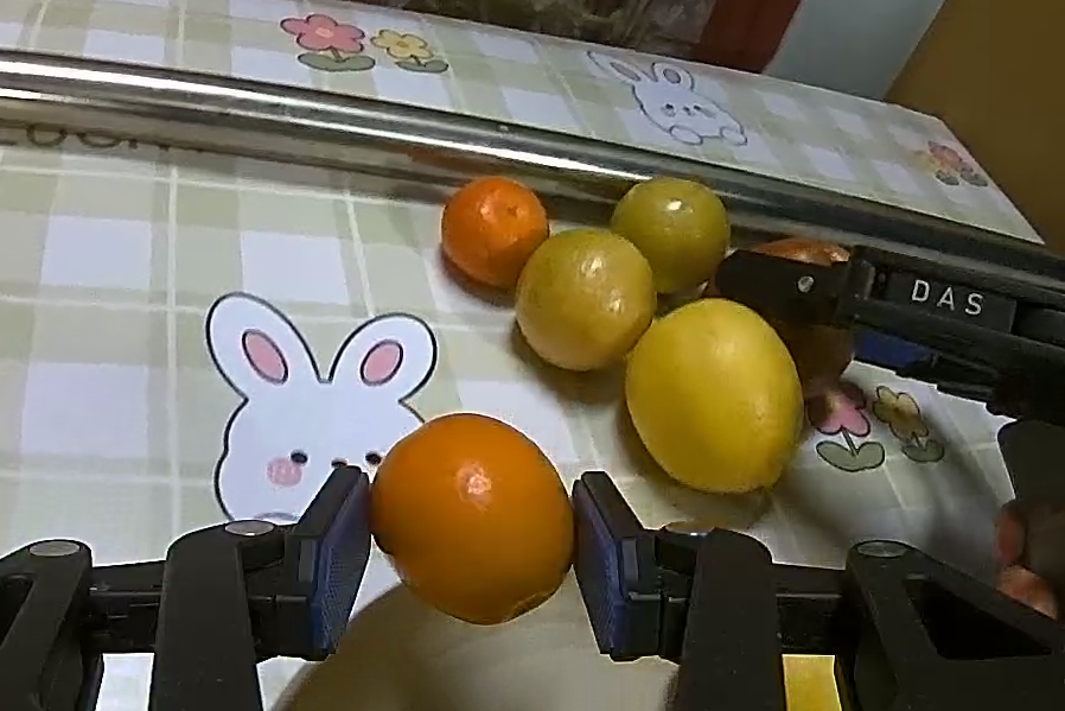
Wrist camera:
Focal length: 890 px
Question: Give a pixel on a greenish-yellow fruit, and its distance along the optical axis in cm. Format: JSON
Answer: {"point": [669, 217], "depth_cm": 31.6}

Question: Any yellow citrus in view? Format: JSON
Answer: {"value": true}

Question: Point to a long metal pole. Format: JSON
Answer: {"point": [246, 126]}

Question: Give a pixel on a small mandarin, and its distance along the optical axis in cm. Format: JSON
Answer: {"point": [495, 229], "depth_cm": 29.9}

